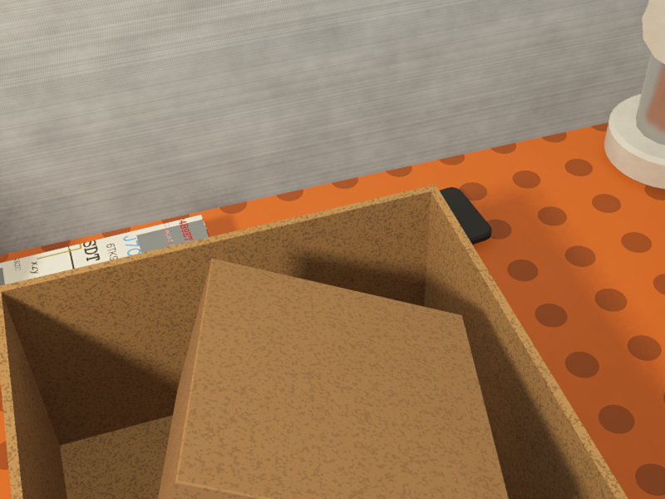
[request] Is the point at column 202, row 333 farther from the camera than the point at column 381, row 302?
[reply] No.
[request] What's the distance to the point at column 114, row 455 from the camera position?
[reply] Roughly 72.3 cm.
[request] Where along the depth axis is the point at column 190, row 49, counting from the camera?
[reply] Roughly 111.2 cm.
